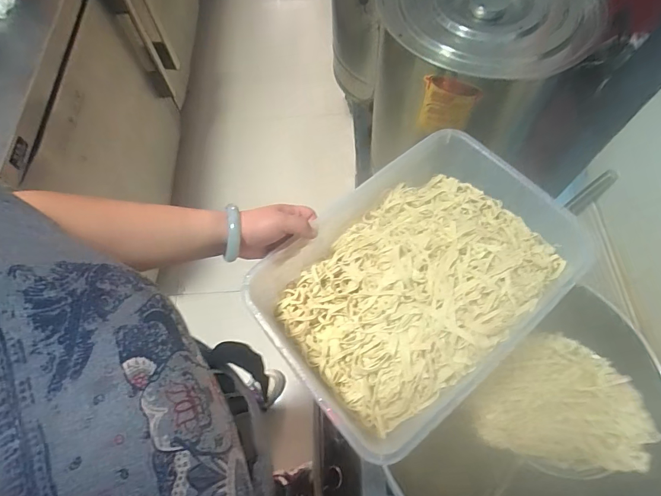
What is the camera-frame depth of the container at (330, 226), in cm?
49.8
